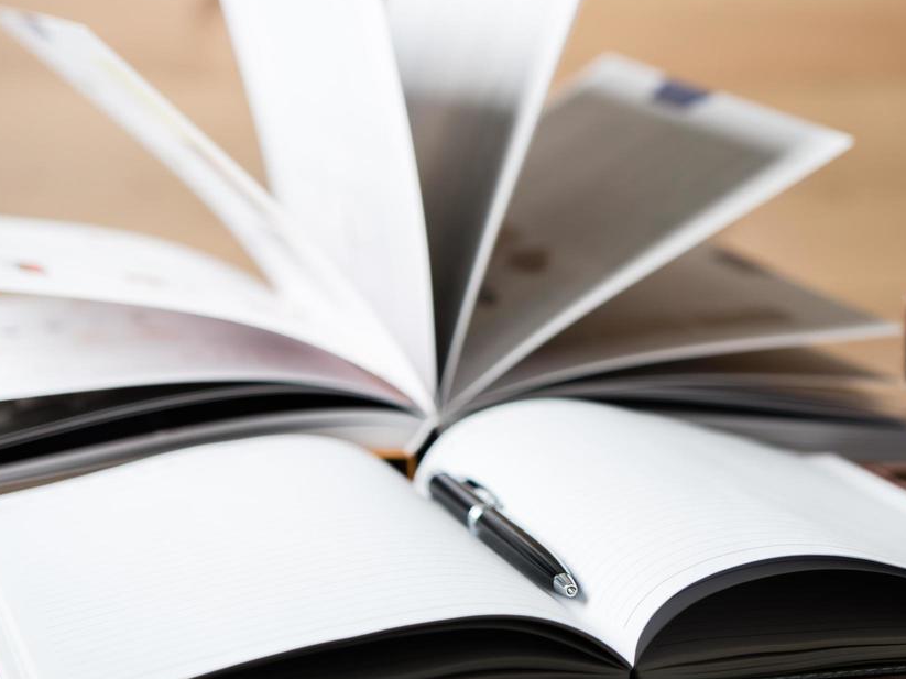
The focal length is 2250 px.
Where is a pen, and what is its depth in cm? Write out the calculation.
Position in the image: (500, 532)
Endpoints: (432, 475), (575, 594)
Size in pixels = sqrt((575 - 432)^2 + (594 - 475)^2) = 186 px
True size ≈ 4.8 cm
Depth = focal length * true size / size in pixels = 2250 * 4.8 / 186 = 58.1 cm
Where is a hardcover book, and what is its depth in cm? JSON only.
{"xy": [457, 603], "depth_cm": 51.5}
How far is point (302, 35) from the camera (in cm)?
70.5
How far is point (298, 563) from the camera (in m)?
0.536
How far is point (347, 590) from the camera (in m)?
0.522
